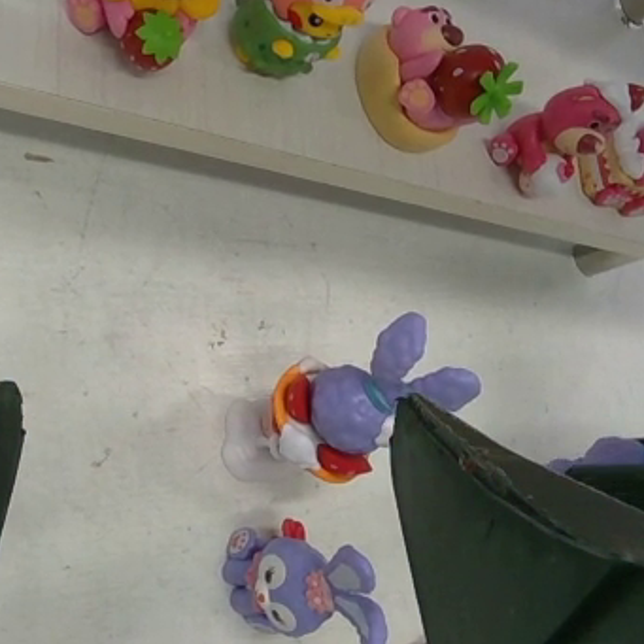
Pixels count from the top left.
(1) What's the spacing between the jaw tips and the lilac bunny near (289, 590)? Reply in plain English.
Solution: Right now, the lilac bunny near (289, 590) is 148 millimeters from the gripper tips.
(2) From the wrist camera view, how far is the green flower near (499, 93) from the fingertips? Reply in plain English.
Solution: The distance from the fingertips to the green flower near (499, 93) is 219 millimeters.
